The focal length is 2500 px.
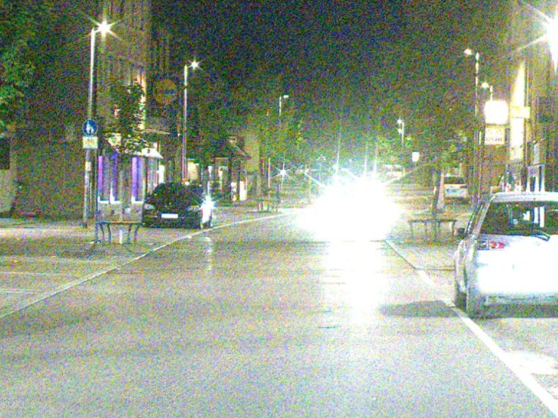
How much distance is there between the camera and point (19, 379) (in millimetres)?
21068

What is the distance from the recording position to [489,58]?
64764 millimetres

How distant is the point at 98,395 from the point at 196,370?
8.64 feet

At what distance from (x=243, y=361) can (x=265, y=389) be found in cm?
289

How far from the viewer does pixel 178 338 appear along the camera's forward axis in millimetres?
26293

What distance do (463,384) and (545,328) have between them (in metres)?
7.58

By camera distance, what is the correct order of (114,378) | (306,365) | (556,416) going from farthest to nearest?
(306,365) → (114,378) → (556,416)

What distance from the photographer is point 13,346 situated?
81.7 ft

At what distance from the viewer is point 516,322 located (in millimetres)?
29701

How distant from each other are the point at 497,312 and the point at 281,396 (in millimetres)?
11229

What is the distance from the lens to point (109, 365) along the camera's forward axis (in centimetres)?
2277

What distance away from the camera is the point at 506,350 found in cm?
2436

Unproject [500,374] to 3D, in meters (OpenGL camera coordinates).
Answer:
(1.91, -1.43, -21.54)

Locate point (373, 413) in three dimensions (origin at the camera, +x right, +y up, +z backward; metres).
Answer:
(0.67, -1.47, -17.94)

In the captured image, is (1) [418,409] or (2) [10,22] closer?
(1) [418,409]

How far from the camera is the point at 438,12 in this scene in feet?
210

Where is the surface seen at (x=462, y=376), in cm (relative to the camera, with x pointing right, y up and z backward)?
(156, -142, -2124)

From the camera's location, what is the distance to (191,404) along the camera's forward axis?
18806mm

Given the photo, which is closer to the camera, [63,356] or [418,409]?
[418,409]

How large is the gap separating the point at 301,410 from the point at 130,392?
6.20ft

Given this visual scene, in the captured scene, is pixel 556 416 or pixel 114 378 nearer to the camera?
pixel 556 416

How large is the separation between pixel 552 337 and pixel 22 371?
655 cm

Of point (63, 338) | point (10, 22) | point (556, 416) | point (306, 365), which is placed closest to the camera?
point (556, 416)
